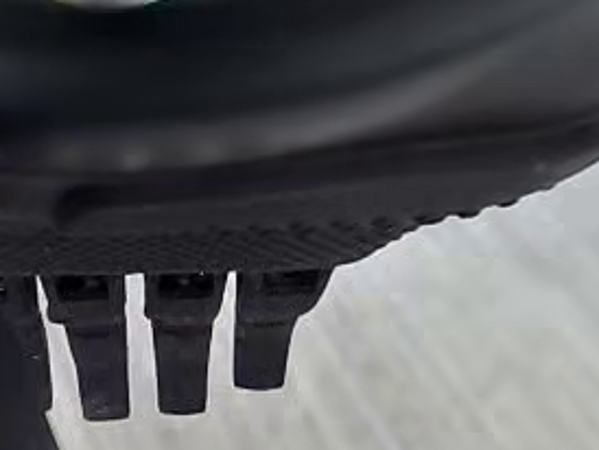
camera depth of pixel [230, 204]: 0.068 meters.
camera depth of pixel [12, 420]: 0.064 meters.
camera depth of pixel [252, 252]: 0.089 meters.
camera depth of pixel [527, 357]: 0.672 meters.
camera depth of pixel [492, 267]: 0.732 meters.
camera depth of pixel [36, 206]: 0.062 meters.
